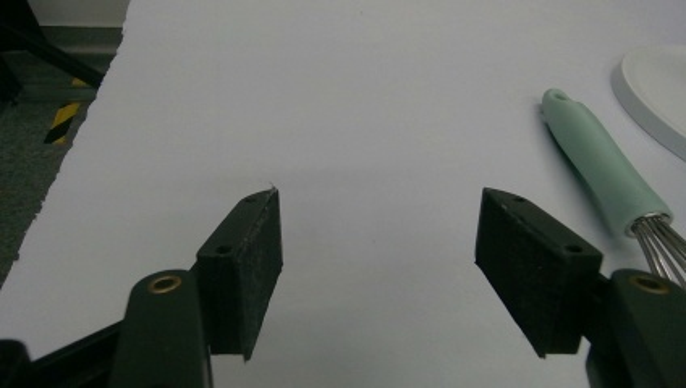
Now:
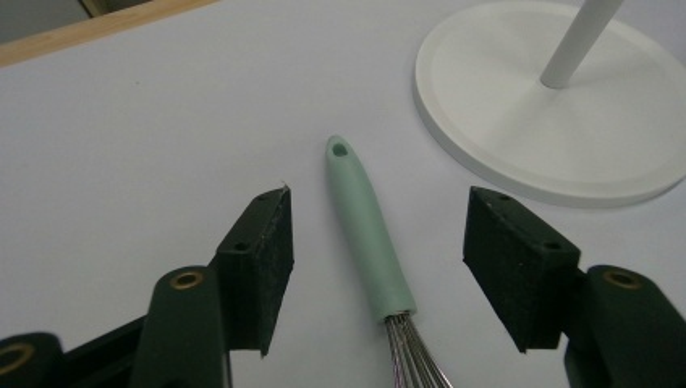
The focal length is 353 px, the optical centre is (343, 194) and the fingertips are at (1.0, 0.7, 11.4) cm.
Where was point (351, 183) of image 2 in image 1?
[582, 116]
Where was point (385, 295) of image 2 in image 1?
[633, 202]
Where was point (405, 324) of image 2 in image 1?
[660, 222]
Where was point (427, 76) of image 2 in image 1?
[632, 72]
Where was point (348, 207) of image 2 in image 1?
[580, 134]
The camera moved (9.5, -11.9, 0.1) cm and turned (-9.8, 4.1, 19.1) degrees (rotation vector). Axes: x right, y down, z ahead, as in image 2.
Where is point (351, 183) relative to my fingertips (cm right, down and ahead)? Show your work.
In image 1: (582, 116)
Lens distortion: small
With the camera's turn undone = (582, 116) rotated by (9.8, -4.1, -19.1) degrees = (514, -19)
Parallax in y = -19 - 183 = -202 px
Pixels from centre = -19 - 194 = -213 px
Depth = (focal length · move down - pixels from centre · move ahead) / parallax = (353 · (-11.9) - (-213) · 0.1) / (-202) = (-4200.7 - (-21.3)) / (-202) = -4179.4 / (-202) = 20.7 cm
Right of the camera = (x - centre x) · depth / focal length = (351 - 343) · 20.7 / 353 = 0.5 cm
Down from the camera = (y - centre y) · depth / focal length = (183 - 194) · 20.7 / 353 = -0.6 cm
From the fingertips = (right, down, depth) - fingertips = (0.5, -0.6, 20.7) - (1.0, 0.7, 11.4) = (-0.5, -1.3, 9.3) cm
Is that point where the fingertips would close? no
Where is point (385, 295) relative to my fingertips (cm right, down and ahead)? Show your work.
In image 1: (633, 202)
Lens distortion: small
With the camera's turn undone = (633, 202) rotated by (9.8, -4.1, -19.1) degrees = (579, 54)
Parallax in y = 54 - 295 = -241 px
Pixels from centre = 54 - 194 = -140 px
Depth = (focal length · move down - pixels from centre · move ahead) / parallax = (353 · (-11.9) - (-140) · 0.1) / (-241) = (-4200.7 - (-14)) / (-241) = -4186.7 / (-241) = 17.4 cm
Right of the camera = (x - centre x) · depth / focal length = (385 - 343) · 17.4 / 353 = 2.1 cm
Down from the camera = (y - centre y) · depth / focal length = (295 - 194) · 17.4 / 353 = 5.0 cm
From the fingertips = (right, down, depth) - fingertips = (2.1, 5.0, 17.4) - (1.0, 0.7, 11.4) = (1.1, 4.3, 6.0) cm
Is that point where the fingertips would close? no
